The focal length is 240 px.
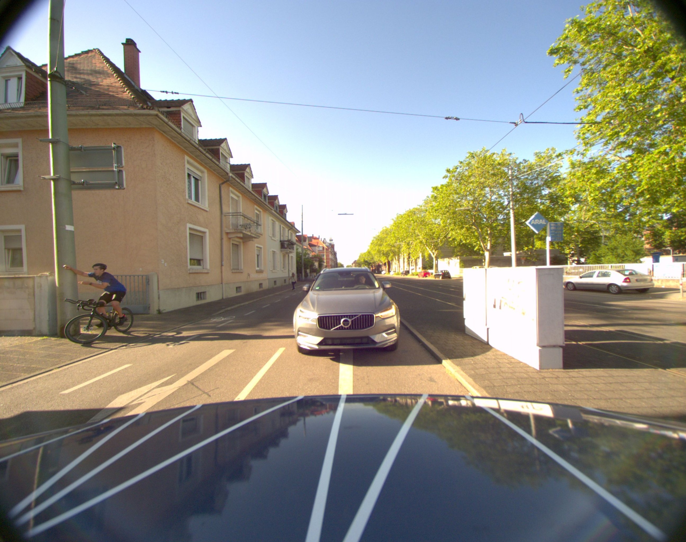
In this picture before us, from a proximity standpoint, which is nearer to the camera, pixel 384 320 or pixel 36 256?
pixel 384 320

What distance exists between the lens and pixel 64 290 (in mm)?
5841

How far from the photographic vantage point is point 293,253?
96.4 ft

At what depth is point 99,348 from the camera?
573 cm

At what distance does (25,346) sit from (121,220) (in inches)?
211

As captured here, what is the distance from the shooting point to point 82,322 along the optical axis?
556 cm

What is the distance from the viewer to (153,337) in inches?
268

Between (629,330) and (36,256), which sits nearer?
(629,330)

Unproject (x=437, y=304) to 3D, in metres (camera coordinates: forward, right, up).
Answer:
(10.39, 4.03, -1.32)

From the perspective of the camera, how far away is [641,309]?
27.5 ft

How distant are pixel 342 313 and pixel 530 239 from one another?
5342cm

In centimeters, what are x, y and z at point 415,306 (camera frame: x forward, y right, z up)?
(998, 297, -136)

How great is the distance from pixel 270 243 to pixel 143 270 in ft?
46.4

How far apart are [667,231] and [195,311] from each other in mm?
59360

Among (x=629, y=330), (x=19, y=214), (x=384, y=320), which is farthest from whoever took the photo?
(x=19, y=214)

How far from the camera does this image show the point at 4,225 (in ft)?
30.3

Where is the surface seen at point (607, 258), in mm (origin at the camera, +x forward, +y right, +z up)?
(22294, 24384, 1418)

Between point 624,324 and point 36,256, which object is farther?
point 36,256

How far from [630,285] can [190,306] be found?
75.2ft

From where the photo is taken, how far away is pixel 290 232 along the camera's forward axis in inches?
1231

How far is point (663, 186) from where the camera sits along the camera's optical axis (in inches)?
520

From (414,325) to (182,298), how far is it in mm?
9830

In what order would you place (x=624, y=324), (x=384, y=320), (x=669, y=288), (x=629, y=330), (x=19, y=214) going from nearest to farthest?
(x=384, y=320)
(x=629, y=330)
(x=624, y=324)
(x=19, y=214)
(x=669, y=288)
